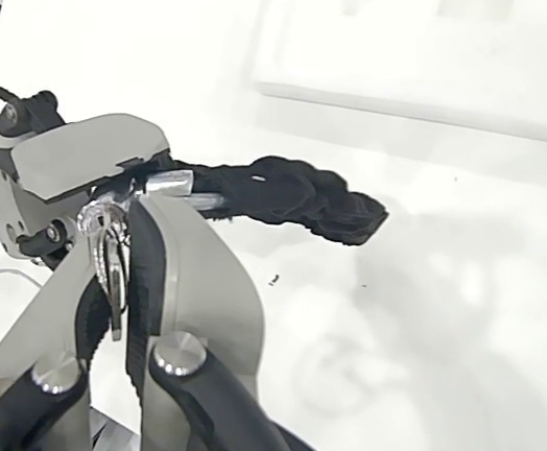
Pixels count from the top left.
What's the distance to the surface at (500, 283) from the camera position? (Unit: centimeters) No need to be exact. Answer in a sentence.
The camera is 43 cm from the surface at (500, 283).

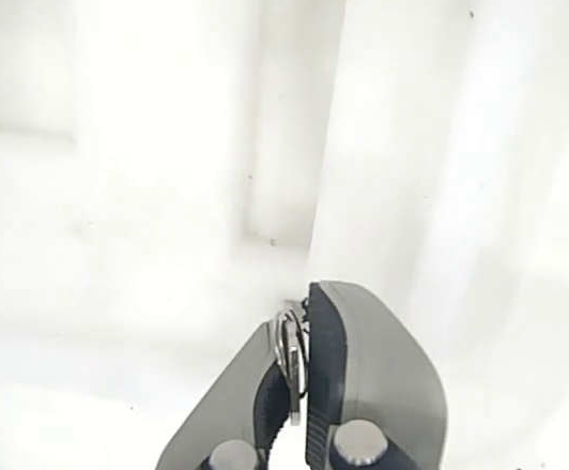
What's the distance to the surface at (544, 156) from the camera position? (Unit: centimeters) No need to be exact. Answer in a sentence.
The camera is 16 cm from the surface at (544, 156).

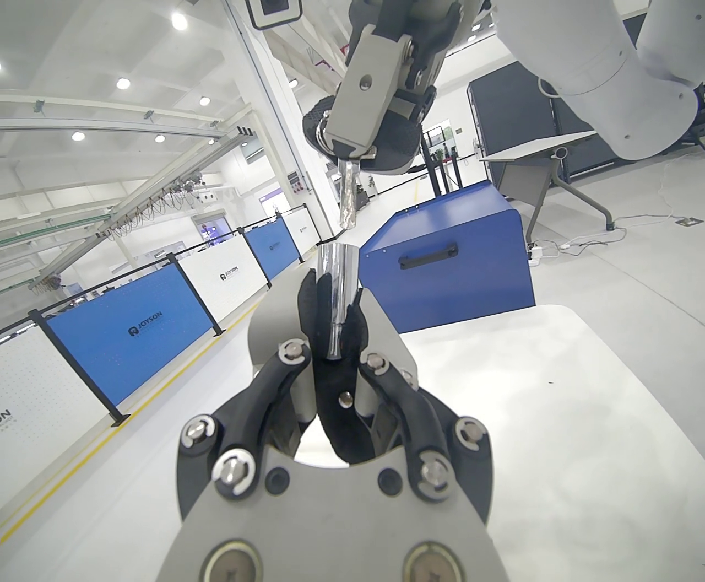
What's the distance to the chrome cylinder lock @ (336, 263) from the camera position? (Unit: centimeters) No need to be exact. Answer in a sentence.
The camera is 12 cm from the chrome cylinder lock @ (336, 263).

